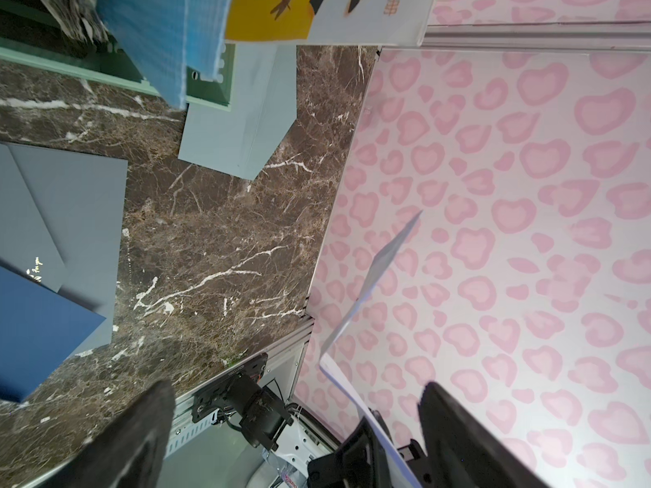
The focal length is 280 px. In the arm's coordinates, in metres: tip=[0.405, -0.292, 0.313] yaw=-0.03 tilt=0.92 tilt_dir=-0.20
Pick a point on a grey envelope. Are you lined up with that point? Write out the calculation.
Grey envelope: pixel (48, 194)
Spot straight below the gripper: (30, 179)
Error right in the image ≈ 0.005 m
Error up in the image ≈ -0.016 m
Image right, in the arm's axes = (cos(yaw), sin(yaw)) = (cos(-0.03), sin(-0.03)) = (1.000, -0.030)
Image up, in the arm's axes = (-sin(yaw), cos(yaw)) = (0.030, 1.000)
Move = error right × image right + error up × image up = 0.005 × (1.000, -0.030) + (-0.016) × (0.030, 1.000) = (0.005, -0.016) m
New position = tip + move = (0.405, -0.292) + (0.005, -0.016) = (0.410, -0.308) m
Distance to move = √(0.005² + (-0.016)²) = 0.017 m
Lined up (within 0.02 m)? 0.017 < 0.02, so yes
